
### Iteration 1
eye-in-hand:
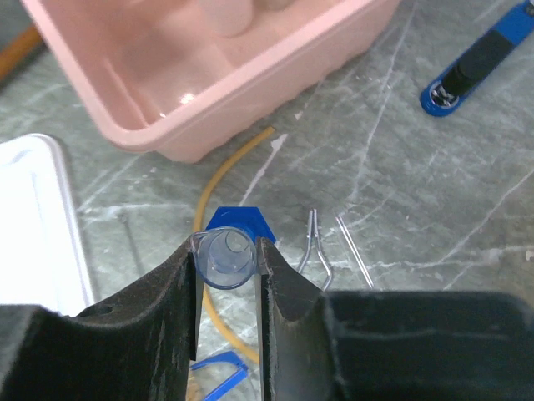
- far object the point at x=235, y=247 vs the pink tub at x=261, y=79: the pink tub at x=261, y=79

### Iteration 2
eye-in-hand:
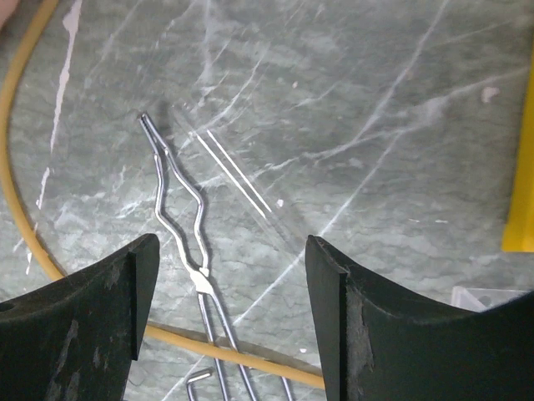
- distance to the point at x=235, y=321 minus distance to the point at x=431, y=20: 4.1cm

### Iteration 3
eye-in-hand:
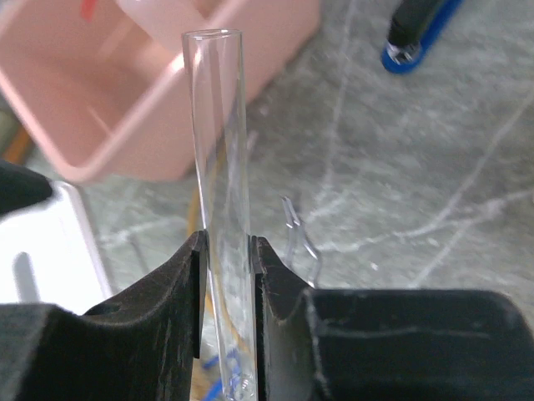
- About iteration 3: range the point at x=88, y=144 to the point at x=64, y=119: 3.9cm
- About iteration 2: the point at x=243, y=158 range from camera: 23.6cm
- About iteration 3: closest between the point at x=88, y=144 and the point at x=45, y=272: the point at x=88, y=144
